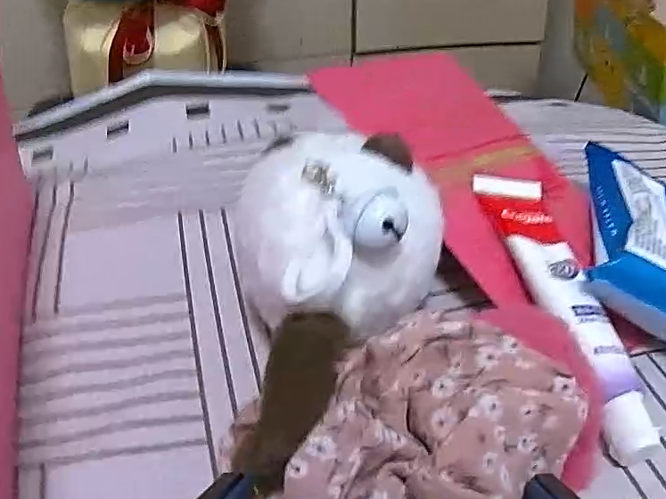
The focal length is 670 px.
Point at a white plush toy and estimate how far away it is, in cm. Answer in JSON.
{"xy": [340, 237], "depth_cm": 19.1}
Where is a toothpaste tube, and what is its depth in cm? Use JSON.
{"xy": [571, 308], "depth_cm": 22.5}
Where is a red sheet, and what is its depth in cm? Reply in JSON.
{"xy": [429, 112], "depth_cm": 29.2}
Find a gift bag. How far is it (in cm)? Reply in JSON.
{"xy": [661, 50], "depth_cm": 61.6}
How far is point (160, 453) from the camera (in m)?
0.200
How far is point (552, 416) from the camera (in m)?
0.150
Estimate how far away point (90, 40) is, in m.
0.640
